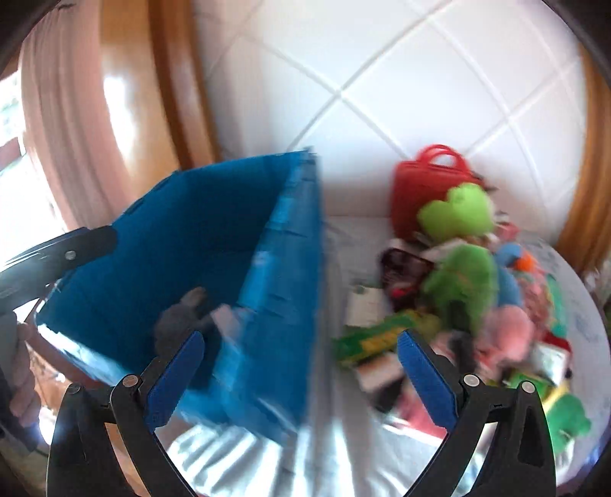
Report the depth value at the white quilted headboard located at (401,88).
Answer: 50.7 centimeters.
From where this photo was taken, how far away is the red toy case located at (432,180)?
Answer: 51.4 centimeters.
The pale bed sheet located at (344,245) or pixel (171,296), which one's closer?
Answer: Pixel (171,296).
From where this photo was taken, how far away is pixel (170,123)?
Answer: 59.6 centimeters.
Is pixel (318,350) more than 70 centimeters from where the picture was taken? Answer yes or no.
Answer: No.
